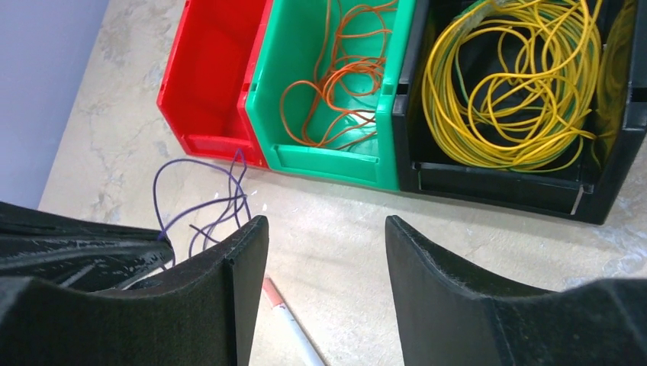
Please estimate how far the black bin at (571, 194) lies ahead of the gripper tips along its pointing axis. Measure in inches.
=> Around 1.2 in forward.
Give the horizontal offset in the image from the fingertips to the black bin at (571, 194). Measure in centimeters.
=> 13.6 cm right, more or less.
